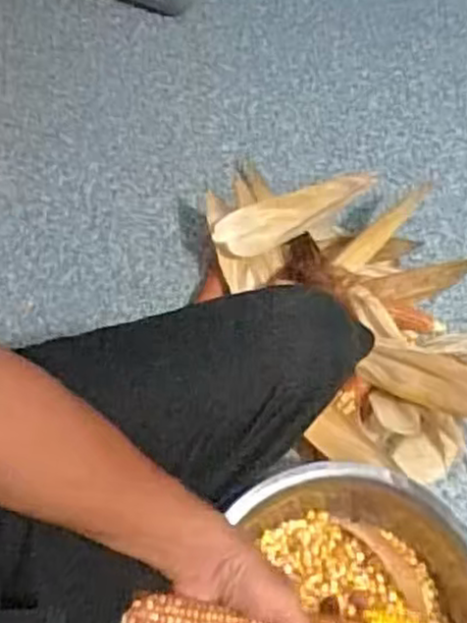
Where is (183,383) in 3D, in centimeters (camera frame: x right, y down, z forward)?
(-3.8, 5.2, 53.8)

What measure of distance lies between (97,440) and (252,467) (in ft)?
0.45

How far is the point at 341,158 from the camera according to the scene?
1.13 metres

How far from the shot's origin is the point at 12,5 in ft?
4.03

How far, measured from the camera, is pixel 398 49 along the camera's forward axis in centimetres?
122.2

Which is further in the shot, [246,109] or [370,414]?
[246,109]

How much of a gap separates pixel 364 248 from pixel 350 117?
11.16 inches

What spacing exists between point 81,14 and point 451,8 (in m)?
0.70

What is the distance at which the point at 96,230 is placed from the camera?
1053 millimetres

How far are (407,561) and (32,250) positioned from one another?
654 mm

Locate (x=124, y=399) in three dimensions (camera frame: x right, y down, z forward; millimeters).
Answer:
(-82, 64, 537)

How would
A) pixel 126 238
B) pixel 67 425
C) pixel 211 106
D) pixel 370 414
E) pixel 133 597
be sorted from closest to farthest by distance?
pixel 67 425 → pixel 133 597 → pixel 370 414 → pixel 126 238 → pixel 211 106

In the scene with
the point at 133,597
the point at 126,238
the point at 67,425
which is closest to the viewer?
the point at 67,425

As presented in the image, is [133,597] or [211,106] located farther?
[211,106]

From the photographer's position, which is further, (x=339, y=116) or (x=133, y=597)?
(x=339, y=116)

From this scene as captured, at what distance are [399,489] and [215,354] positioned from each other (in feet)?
1.24

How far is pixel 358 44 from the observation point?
122.7 centimetres

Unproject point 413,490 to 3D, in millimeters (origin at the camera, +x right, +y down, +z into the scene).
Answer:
(201, 196, 808)

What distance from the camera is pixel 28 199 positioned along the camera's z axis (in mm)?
1068

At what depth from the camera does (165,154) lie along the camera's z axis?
1118 millimetres

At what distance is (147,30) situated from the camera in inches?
47.65

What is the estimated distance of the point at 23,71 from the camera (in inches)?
45.62

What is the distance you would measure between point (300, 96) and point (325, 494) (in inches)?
26.47
